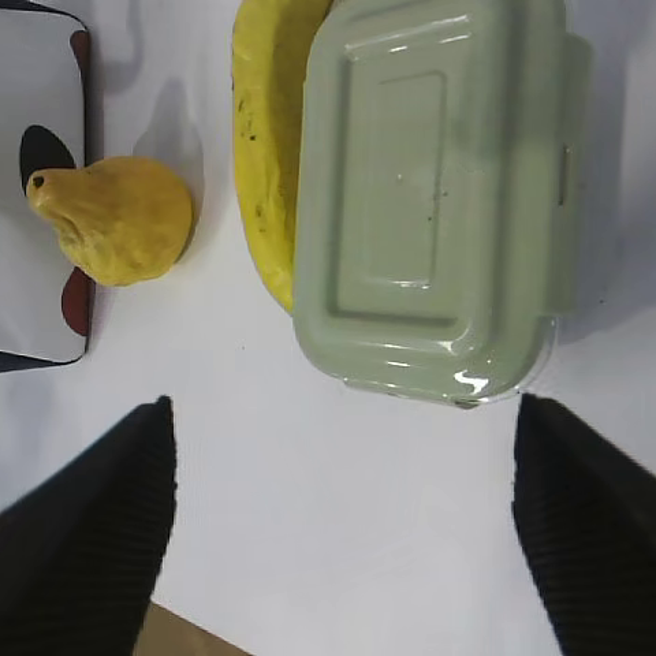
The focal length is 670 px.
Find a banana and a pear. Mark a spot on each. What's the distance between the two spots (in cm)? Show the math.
Banana: at (272, 37), depth ~ 30.7 cm
Pear: at (118, 212), depth ~ 34.7 cm
Gap across the image ~ 11.2 cm
Depth gap = 34.7 - 30.7 = 4.0 cm
Straight-line distance = sqrt(gap across the image**2 + depth gap**2) = sqrt(11.2**2 + 4.0**2) = 11.9 cm
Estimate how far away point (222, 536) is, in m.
0.37
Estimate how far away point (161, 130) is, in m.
0.41
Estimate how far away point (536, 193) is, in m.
0.20
